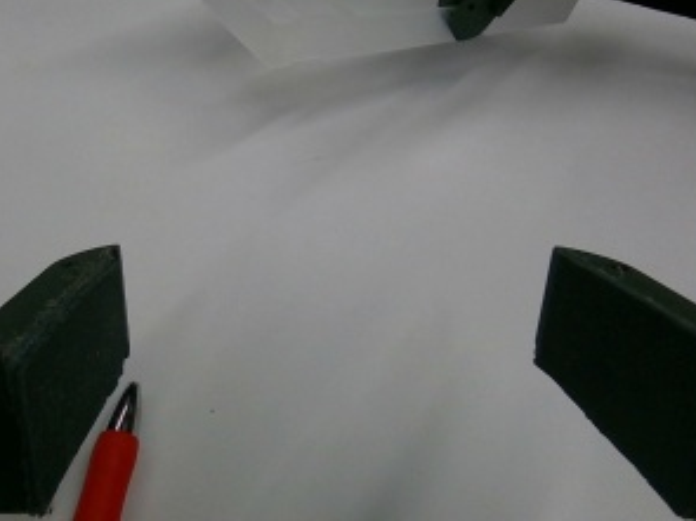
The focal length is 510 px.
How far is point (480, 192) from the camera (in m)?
0.235
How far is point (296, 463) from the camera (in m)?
0.147
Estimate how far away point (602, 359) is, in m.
0.082
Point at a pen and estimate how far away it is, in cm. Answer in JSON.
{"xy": [116, 449], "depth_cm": 13.4}
